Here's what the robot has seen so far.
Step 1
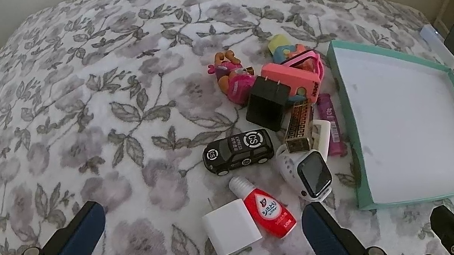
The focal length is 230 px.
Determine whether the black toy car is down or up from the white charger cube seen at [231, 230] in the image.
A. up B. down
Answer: A
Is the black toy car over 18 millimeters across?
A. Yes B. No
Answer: A
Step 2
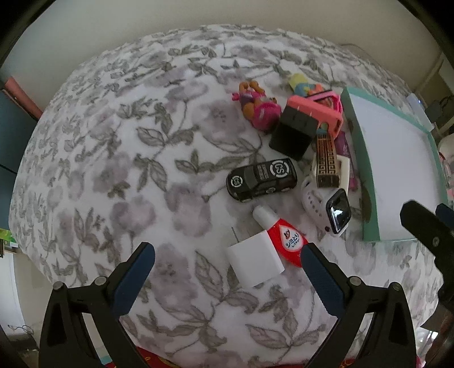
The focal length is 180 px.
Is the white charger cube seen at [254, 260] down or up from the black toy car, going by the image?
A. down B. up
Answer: A
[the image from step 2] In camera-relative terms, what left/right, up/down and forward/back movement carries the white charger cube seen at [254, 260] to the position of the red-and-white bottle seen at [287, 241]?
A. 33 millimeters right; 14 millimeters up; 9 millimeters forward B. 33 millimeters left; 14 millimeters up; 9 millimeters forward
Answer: A
